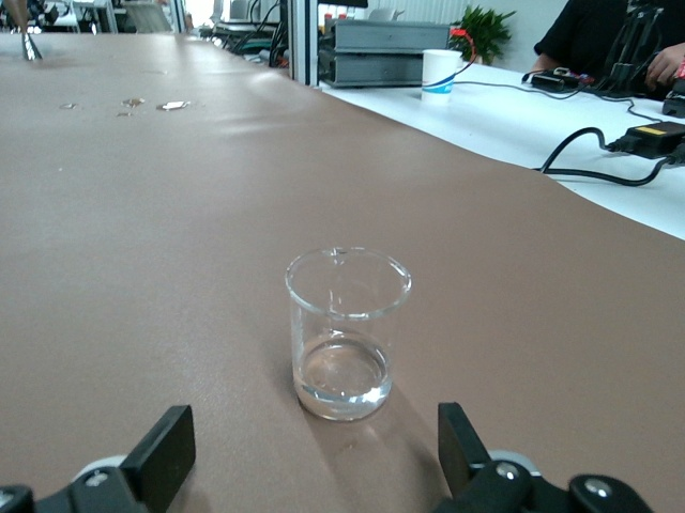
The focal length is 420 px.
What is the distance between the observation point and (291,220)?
0.32 meters

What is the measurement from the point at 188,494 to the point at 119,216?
238 millimetres

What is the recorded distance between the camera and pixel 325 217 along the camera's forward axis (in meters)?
0.33

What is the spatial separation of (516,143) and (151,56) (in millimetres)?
963

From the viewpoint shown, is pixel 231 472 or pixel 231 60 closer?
pixel 231 472

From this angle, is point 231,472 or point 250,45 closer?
point 231,472

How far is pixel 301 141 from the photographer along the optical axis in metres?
0.49

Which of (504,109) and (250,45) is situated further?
(250,45)

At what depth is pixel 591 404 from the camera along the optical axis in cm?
18.1

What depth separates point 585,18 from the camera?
3.883 feet

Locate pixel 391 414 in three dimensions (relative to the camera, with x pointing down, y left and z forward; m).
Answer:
(0.066, -0.019, 0.174)

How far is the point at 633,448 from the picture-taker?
16.4cm

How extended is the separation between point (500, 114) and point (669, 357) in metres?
0.59

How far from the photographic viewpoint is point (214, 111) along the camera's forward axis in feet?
1.96

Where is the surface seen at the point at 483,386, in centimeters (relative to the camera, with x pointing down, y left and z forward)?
(5.9, -6.3, 18.8)

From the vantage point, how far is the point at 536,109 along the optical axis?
0.75m

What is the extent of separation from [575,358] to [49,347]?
0.844ft
